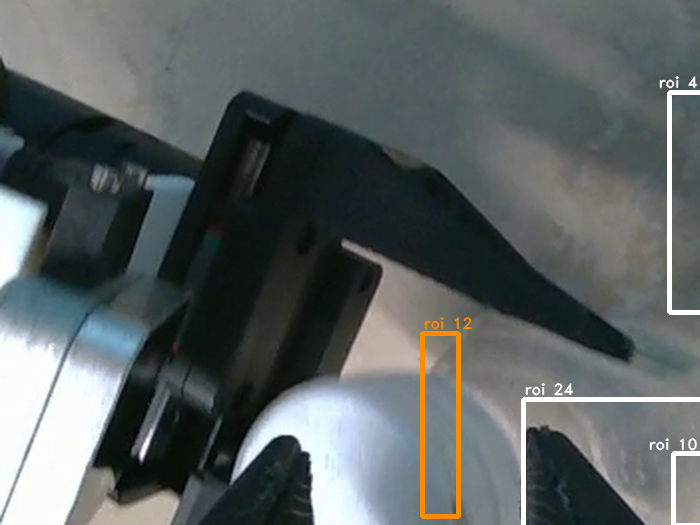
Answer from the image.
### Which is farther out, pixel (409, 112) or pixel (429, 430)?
pixel (409, 112)

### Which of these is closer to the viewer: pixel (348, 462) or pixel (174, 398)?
pixel (348, 462)

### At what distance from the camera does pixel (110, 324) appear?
12.0 cm

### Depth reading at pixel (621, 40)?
25.6 cm

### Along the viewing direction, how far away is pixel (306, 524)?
9.4 cm

